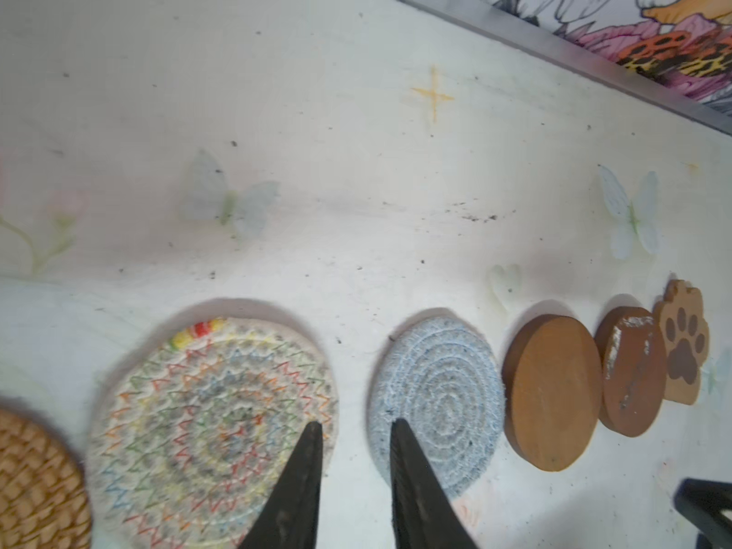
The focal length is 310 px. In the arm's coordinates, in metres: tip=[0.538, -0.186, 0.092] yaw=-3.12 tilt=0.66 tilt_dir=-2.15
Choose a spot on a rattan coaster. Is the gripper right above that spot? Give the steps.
Rattan coaster: pixel (8, 490)
Spot straight below the gripper: (300, 379)
Error right in the picture ≈ -0.109 m
Error up in the picture ≈ -0.026 m
Picture right, in the arm's axes = (cos(yaw), sin(yaw)) = (cos(-3.12), sin(-3.12)) = (-1.000, -0.022)
Picture up, in the arm's axes = (-sin(yaw), cos(yaw)) = (0.022, -1.000)
Move = error right × picture right + error up × picture up = -0.109 × (-1.000, -0.022) + (-0.026) × (0.022, -1.000) = (0.108, 0.028) m
Goal = tip + move = (0.538, -0.186) + (0.108, 0.028) = (0.646, -0.158) m
Distance to move = √(0.108² + 0.028²) = 0.112 m
Lined up (within 0.02 m)? 0.112 ≥ 0.02, so no
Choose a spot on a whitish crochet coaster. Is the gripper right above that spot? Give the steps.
Whitish crochet coaster: pixel (438, 385)
Spot straight below the gripper: (300, 379)
Error right in the picture ≈ 0.089 m
Error up in the picture ≈ -0.014 m
Picture right, in the arm's axes = (cos(yaw), sin(yaw)) = (cos(-3.12), sin(-3.12)) = (-1.000, -0.022)
Picture up, in the arm's axes = (-sin(yaw), cos(yaw)) = (0.022, -1.000)
Move = error right × picture right + error up × picture up = 0.089 × (-1.000, -0.022) + (-0.014) × (0.022, -1.000) = (-0.089, 0.012) m
Goal = tip + move = (0.538, -0.186) + (-0.089, 0.012) = (0.449, -0.174) m
Distance to move = √((-0.089)² + 0.012²) = 0.090 m
Lined up (within 0.02 m)? 0.090 ≥ 0.02, so no
